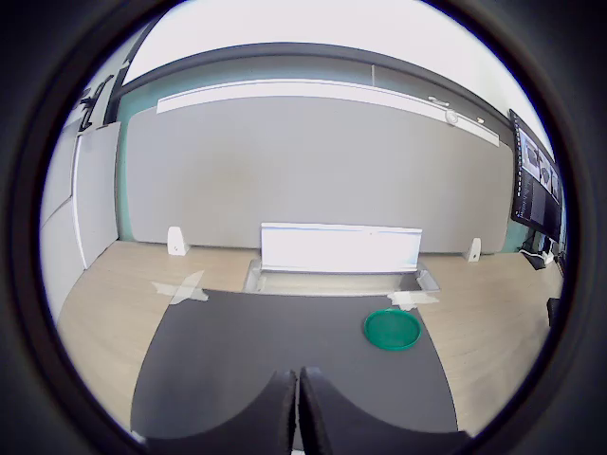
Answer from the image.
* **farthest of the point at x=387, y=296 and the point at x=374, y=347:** The point at x=387, y=296
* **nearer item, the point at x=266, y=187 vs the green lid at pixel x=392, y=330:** The green lid at pixel x=392, y=330
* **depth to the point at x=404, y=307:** 0.385m
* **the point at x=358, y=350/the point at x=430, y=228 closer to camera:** The point at x=358, y=350
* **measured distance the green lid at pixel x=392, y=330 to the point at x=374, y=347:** 0.043m
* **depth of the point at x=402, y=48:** 0.354m
